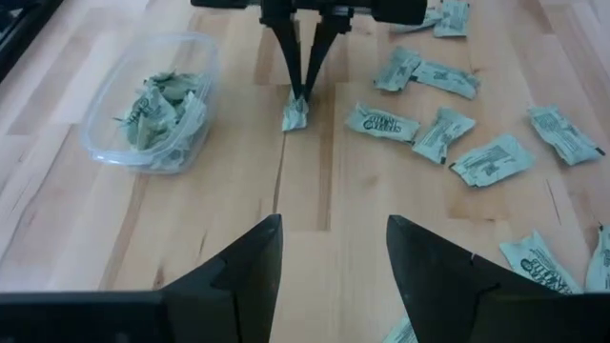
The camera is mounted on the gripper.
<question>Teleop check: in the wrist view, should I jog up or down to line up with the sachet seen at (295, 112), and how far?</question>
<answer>0.4 inches up</answer>
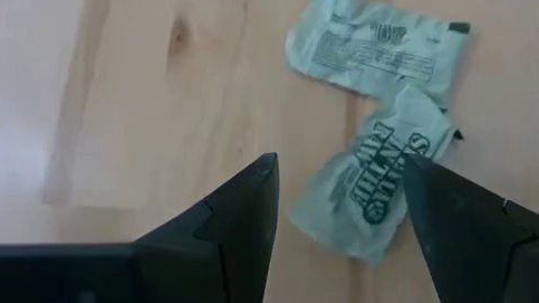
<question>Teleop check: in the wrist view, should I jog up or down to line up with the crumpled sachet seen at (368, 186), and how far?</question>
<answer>0.3 inches down</answer>
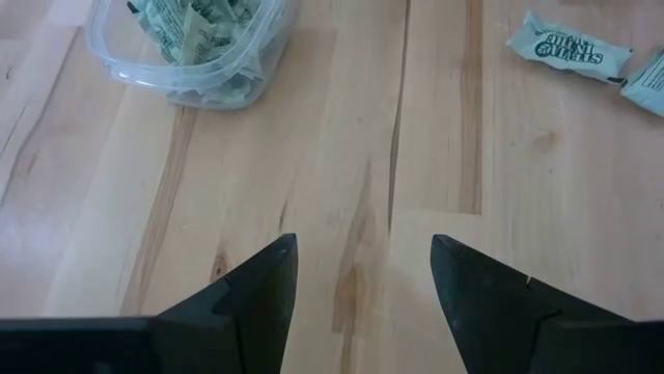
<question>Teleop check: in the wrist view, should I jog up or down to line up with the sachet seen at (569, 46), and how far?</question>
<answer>2.6 inches up</answer>
